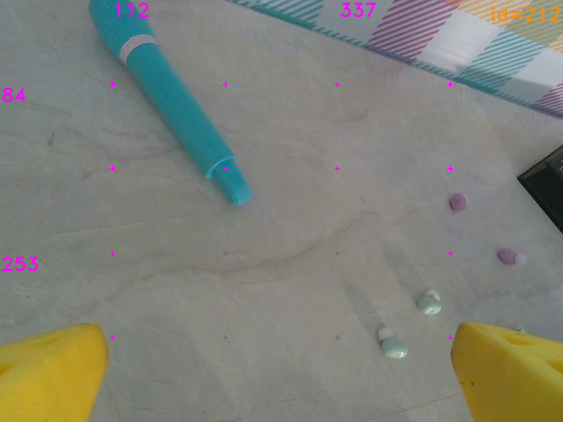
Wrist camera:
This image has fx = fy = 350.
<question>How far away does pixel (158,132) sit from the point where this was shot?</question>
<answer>12.4 inches.</answer>
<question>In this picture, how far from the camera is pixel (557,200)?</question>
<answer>17.9 inches.</answer>
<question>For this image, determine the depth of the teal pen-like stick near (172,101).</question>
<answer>11.8 inches.</answer>
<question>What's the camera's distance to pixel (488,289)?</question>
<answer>14.6 inches.</answer>
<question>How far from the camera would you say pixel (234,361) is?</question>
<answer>10.0 inches.</answer>
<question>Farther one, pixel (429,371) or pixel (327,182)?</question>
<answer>Pixel (327,182).</answer>
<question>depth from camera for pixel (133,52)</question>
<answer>11.9 inches.</answer>
